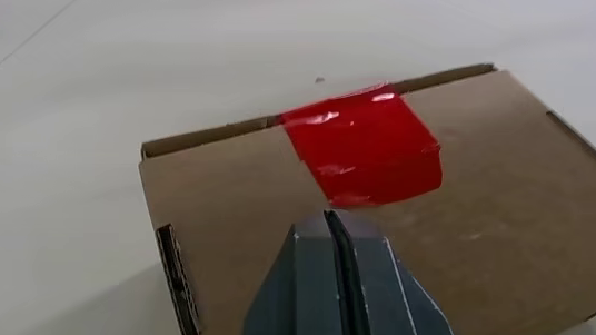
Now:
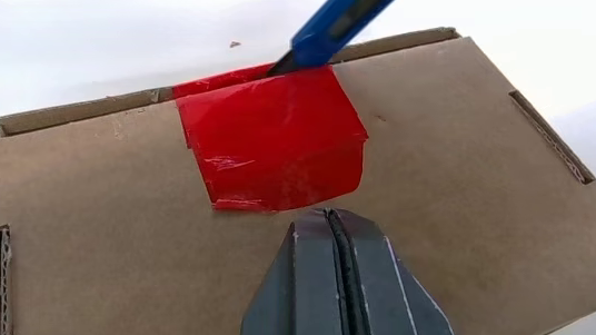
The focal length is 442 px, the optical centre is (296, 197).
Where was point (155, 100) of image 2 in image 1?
[264, 126]
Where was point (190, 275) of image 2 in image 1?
hidden
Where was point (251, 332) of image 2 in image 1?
on the gripper
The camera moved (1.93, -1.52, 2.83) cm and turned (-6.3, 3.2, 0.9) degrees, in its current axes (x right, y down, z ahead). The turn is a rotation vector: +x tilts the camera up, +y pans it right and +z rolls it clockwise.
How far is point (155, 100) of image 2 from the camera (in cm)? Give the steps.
Same point in image 1: (264, 126)
Lens distortion: small
Corrected for the turn = (264, 126) rotated by (6.3, -3.2, -0.9) degrees = (236, 75)
Parallax in x = 236 − 155 = 81 px
Pixels from centre = 236 − 296 = -60 px
Depth = (focal length × move right − pixels from centre × move ahead) ÷ parallax = (442 × 1.93 − (-60) × 2.83) ÷ 81 = (853.06 − (-169.8)) ÷ 81 = 1022.86 ÷ 81 = 12.6 cm
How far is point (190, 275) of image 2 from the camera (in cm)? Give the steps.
Same point in image 1: hidden, so can't triangulate
Depth by eye ≈ 9.8 cm
